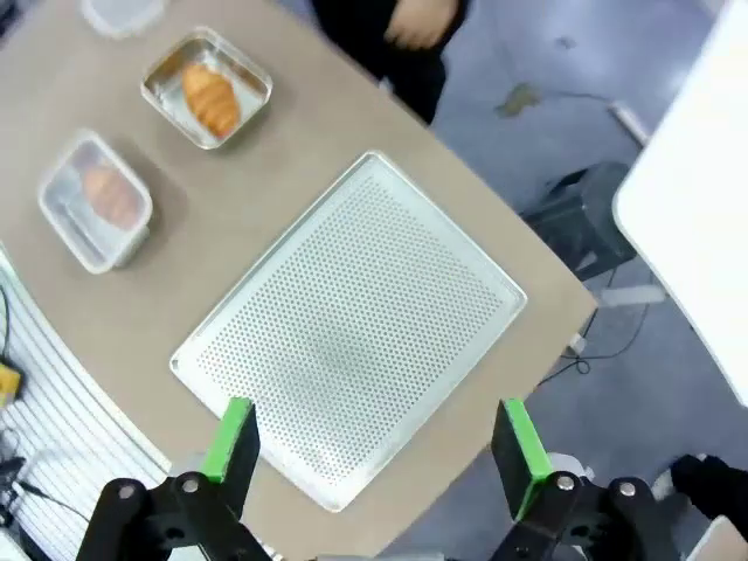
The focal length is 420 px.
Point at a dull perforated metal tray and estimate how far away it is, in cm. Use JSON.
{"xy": [354, 326], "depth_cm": 55.4}
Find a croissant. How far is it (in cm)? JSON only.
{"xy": [208, 92], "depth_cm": 50.6}
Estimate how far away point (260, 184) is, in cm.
55.5
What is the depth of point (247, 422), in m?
0.12
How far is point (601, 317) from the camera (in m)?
1.52
